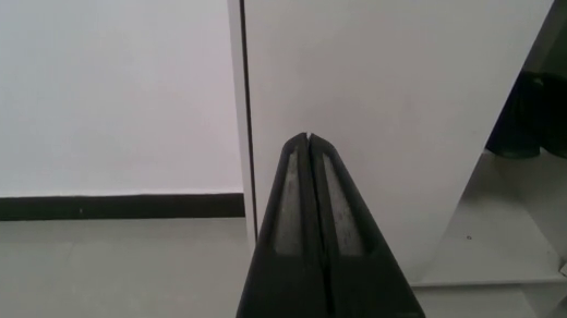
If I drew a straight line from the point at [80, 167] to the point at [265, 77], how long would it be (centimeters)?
About 56.8 centimeters.

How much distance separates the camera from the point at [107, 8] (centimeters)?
About 51.2 centimeters.

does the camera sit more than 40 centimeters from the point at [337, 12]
No.

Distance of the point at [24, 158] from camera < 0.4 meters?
No.

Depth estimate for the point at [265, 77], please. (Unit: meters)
About 0.286 meters.

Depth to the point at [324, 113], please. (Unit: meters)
About 0.314 meters.

